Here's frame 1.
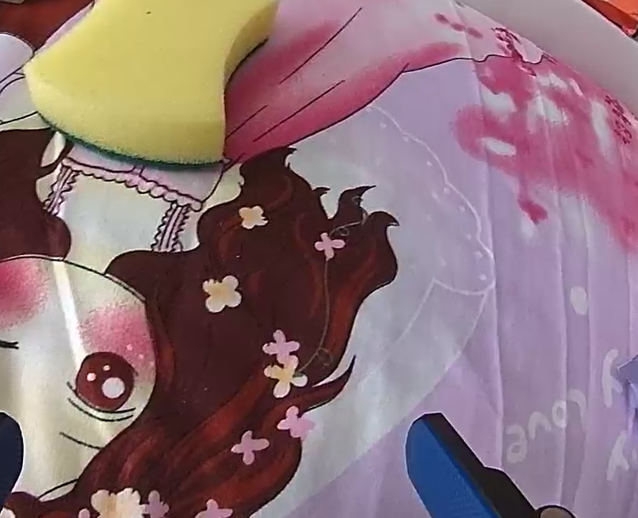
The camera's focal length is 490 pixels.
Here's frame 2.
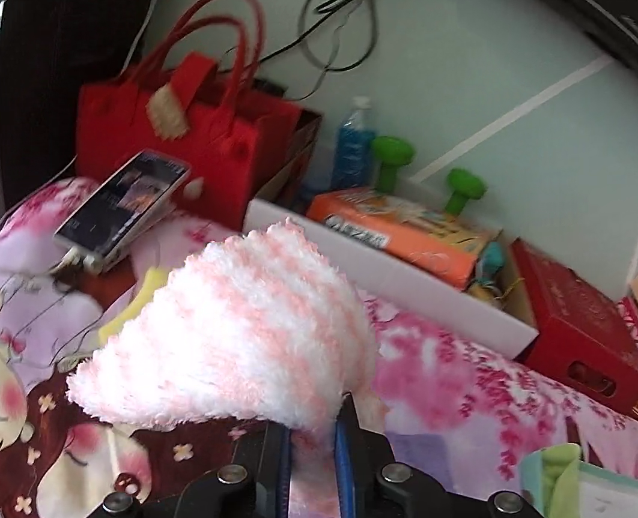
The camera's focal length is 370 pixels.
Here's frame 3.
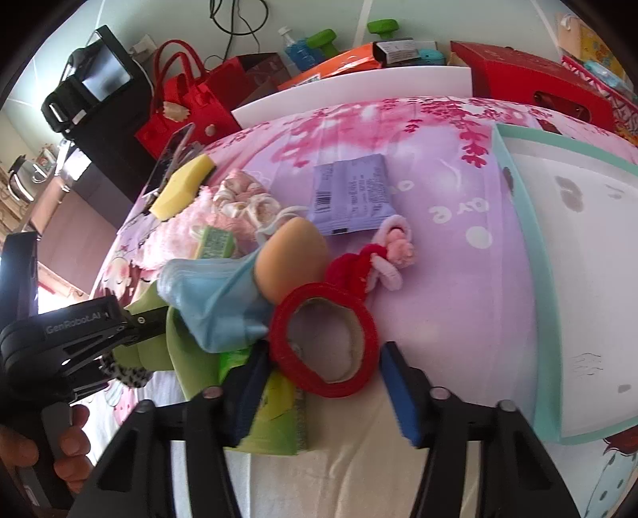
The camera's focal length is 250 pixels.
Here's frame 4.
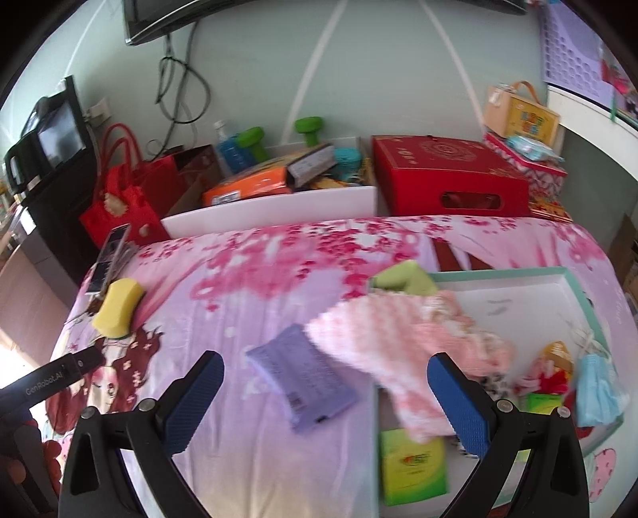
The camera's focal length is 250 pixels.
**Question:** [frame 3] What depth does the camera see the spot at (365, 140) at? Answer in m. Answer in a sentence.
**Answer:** The spot at (365, 140) sits about 0.219 metres away.

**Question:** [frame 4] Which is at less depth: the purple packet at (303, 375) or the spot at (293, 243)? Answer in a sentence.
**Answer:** It looks like the purple packet at (303, 375) is nearer.

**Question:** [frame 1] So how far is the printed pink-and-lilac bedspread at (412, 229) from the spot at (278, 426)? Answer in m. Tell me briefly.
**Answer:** Around 0.092 metres.

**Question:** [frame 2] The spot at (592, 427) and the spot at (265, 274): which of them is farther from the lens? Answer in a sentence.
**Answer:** The spot at (592, 427) is further.

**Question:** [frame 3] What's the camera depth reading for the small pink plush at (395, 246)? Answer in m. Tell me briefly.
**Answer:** Looks like 0.127 metres.

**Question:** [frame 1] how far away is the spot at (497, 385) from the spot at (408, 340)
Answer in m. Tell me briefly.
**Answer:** Straight line: 0.042 metres.

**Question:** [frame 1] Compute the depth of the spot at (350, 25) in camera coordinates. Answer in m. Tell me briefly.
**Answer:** Around 0.239 metres.

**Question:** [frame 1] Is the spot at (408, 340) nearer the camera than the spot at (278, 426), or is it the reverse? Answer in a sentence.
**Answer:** The spot at (278, 426) is nearer the lens.

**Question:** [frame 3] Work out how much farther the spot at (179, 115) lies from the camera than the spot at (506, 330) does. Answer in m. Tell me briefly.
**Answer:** Roughly 0.267 metres.

